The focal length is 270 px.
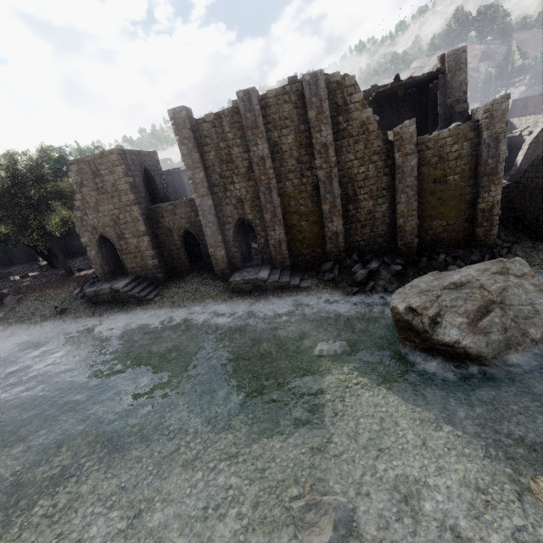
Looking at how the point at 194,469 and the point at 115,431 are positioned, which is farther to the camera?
the point at 115,431

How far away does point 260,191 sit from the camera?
64.1 feet

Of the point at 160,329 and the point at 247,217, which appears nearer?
the point at 160,329

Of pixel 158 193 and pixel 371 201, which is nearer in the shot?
pixel 371 201

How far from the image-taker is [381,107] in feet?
81.6

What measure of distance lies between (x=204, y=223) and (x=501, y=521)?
2057 centimetres

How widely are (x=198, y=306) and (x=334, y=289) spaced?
991 cm

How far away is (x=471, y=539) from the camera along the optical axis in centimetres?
668

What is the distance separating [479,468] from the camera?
8125 mm

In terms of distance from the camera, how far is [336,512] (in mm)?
7402

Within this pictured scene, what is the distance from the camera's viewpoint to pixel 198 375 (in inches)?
550

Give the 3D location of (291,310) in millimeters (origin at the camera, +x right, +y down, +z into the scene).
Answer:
(1318, 2553, 17953)

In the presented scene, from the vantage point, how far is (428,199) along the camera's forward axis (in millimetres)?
18531

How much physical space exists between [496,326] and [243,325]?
42.1 feet

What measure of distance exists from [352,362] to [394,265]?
28.4 ft

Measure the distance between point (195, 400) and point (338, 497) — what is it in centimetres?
722

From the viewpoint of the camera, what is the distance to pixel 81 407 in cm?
1316

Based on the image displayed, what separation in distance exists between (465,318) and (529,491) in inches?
236

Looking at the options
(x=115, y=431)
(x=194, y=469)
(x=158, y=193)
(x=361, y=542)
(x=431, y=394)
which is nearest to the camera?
(x=361, y=542)

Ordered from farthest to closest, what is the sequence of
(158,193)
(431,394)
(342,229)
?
(158,193) → (342,229) → (431,394)

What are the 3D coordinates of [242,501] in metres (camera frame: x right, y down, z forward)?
(-0.89, 7.03, 8.29)

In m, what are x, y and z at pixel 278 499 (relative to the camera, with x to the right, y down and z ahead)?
(0.22, 6.86, 8.17)

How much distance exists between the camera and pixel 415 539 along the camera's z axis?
6.84 meters
